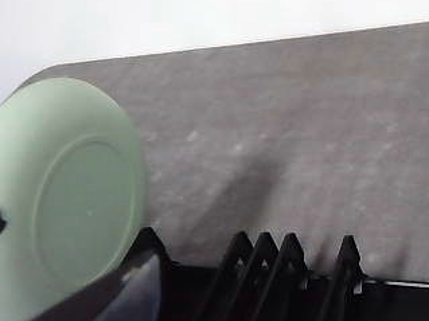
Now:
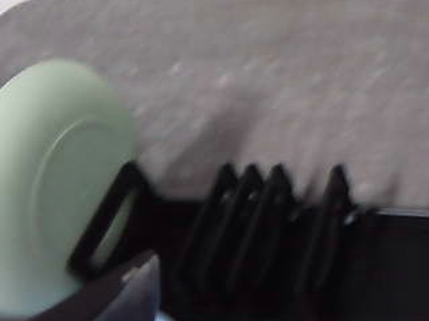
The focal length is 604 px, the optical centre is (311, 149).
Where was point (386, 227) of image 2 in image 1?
[394, 300]
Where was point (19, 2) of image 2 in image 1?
[45, 67]
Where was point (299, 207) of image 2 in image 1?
[309, 275]
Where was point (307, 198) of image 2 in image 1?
[318, 266]
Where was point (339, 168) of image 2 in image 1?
[350, 237]
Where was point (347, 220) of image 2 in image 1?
[357, 290]
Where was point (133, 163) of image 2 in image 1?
[150, 227]
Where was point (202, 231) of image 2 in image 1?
[214, 298]
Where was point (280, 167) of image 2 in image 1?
[293, 234]
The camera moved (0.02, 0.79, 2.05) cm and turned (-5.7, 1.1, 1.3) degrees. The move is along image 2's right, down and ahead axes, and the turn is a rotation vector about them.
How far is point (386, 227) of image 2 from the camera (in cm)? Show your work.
In image 1: (394, 300)
Lens distortion: small
With the camera's turn undone = (394, 300) rotated by (5.7, -1.1, -1.3) degrees = (383, 235)
Parallax in y = 235 - 227 = 8 px, too small to triangulate
Depth by eye ~ 46.3 cm
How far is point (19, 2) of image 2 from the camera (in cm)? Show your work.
In image 1: (45, 67)
Lens distortion: small
With the camera's turn undone = (45, 67) rotated by (5.7, -1.1, -1.3) degrees = (23, 10)
Parallax in y = 10 - 2 = 8 px, too small to triangulate
Depth by eye ~ 100.8 cm
